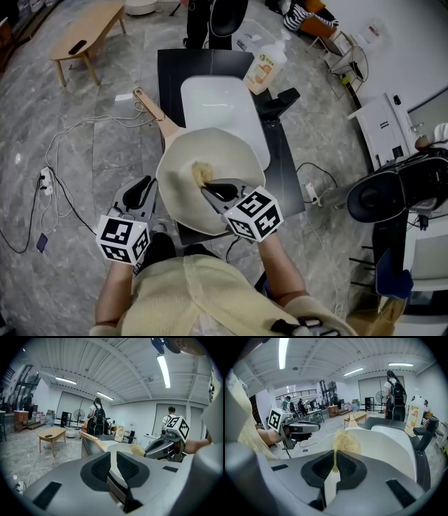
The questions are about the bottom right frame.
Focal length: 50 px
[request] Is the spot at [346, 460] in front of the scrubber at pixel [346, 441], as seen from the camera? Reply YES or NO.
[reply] YES
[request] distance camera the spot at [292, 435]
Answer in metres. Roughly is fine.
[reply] 0.16 metres
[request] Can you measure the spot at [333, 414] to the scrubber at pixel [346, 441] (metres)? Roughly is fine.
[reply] 3.60 metres
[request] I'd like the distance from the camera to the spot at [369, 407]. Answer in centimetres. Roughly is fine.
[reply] 352 centimetres
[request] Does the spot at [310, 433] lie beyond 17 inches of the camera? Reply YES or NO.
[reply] NO
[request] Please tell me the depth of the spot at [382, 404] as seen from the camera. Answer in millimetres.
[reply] 2880 millimetres
